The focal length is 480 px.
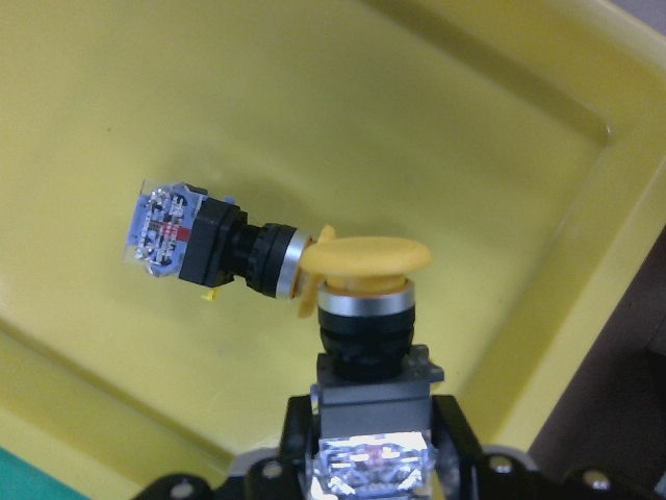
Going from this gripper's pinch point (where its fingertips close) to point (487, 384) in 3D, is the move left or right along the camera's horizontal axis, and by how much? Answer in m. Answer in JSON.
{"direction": "right", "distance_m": 0.051}

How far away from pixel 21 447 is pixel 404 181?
0.184m

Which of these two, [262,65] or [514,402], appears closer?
[514,402]

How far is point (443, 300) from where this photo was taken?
0.210 m

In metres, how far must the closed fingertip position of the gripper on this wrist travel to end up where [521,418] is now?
0.064

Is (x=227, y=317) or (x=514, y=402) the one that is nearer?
(x=514, y=402)

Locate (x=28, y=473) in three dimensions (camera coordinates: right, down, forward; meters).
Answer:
(-0.138, 0.101, 0.212)

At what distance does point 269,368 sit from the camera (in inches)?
8.27

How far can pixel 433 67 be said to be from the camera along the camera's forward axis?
0.205 m

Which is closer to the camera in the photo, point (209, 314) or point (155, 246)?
point (155, 246)

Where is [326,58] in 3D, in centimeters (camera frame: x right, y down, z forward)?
(-0.6, -8.0, 20.5)

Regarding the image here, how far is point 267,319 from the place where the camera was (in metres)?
0.209

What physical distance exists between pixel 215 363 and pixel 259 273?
5.6 centimetres

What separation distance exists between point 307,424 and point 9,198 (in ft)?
0.550

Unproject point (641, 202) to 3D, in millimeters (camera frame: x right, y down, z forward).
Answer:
(114, -17, 181)

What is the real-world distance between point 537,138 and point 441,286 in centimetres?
7.6

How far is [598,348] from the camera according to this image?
0.213m

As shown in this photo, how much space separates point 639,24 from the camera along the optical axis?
181mm

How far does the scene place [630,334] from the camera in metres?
0.213

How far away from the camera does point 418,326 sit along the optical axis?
0.210 metres

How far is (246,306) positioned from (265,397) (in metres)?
0.041

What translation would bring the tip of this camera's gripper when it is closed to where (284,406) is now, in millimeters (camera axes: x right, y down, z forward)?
(-35, 10, 51)

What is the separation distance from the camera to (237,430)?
211 millimetres

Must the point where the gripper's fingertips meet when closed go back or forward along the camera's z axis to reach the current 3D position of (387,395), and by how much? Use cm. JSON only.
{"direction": "back", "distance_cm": 3.1}
